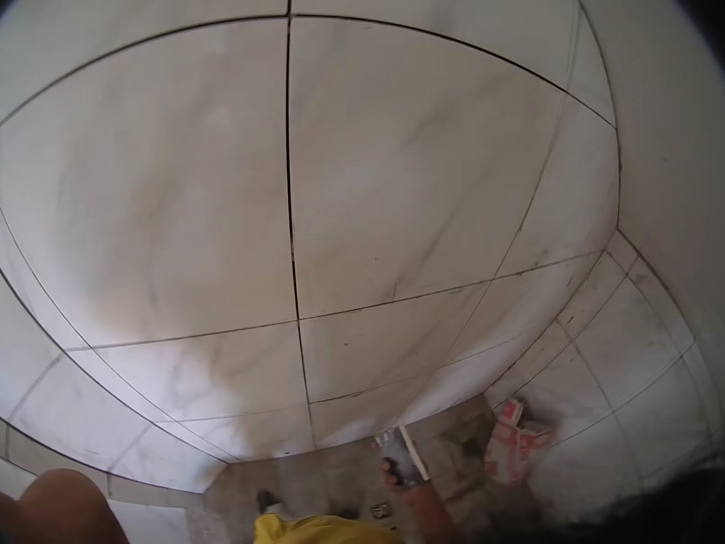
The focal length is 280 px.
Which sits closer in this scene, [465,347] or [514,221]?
[514,221]

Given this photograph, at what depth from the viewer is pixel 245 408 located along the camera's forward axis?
1.992 feet

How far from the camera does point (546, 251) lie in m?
0.571

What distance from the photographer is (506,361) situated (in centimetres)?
119.6

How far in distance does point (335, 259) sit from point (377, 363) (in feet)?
1.233

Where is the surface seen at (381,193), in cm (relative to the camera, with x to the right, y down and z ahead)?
(2.3, -9.1, 31.7)

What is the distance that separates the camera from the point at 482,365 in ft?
3.439

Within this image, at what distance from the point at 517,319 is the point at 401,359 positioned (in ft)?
1.480

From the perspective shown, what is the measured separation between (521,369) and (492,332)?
0.720 m

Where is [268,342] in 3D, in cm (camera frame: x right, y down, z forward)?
(-15.9, 12.1, 44.8)

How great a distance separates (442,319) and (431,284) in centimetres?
14.6

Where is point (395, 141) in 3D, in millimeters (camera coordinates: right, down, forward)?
(36, -137, 272)

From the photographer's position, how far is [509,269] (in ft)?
1.805

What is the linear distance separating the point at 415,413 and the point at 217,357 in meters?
1.028

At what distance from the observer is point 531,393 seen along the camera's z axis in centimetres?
102.6

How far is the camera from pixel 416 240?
389 millimetres

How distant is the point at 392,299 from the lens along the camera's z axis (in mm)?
470

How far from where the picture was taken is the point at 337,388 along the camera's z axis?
0.680m

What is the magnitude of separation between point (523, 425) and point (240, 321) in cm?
131.5
